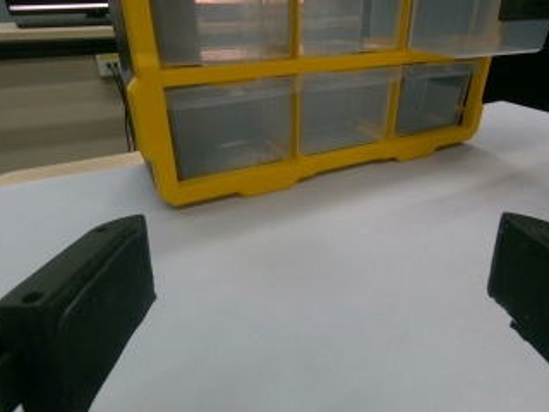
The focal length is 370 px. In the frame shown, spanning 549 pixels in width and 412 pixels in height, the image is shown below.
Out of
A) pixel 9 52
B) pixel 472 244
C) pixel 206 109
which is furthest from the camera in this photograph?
pixel 9 52

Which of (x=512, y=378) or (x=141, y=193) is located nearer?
(x=512, y=378)

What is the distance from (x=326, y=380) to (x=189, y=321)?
3.49 inches

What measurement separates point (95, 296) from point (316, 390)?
147 mm

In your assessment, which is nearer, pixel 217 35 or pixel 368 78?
pixel 217 35

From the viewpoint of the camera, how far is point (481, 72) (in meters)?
0.433

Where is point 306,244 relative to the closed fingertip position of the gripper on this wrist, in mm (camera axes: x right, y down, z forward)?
(13, 23, 179)

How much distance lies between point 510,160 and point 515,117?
0.642 ft

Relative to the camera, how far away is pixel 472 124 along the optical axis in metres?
0.458

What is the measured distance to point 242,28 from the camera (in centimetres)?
30.5

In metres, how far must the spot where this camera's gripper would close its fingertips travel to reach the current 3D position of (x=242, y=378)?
0.117

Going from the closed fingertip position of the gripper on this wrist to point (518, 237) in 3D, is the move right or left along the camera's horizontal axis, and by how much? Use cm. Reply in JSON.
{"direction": "right", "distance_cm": 4.2}

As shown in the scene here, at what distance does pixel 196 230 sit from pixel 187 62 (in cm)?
13.6

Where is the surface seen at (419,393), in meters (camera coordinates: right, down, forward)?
(0.072, 0.093, 0.181)

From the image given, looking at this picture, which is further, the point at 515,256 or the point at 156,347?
the point at 156,347

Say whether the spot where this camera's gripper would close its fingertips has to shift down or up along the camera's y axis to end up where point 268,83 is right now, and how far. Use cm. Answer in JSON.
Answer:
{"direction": "up", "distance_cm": 11.5}

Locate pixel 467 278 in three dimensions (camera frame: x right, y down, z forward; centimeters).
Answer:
(13.4, 5.0, 25.3)

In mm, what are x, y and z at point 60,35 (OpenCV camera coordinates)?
(-811, -649, 1424)

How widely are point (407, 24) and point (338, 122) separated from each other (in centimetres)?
11.5

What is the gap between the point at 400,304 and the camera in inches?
9.21

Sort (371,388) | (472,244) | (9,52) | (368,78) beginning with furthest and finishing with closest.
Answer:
(9,52), (368,78), (472,244), (371,388)

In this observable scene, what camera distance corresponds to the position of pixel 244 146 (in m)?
0.355

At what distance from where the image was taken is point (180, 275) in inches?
10.42

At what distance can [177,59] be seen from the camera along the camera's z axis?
0.961 ft

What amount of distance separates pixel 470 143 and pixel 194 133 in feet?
1.182

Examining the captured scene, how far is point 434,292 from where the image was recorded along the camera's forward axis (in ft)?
0.794

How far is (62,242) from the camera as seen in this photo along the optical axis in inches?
11.91
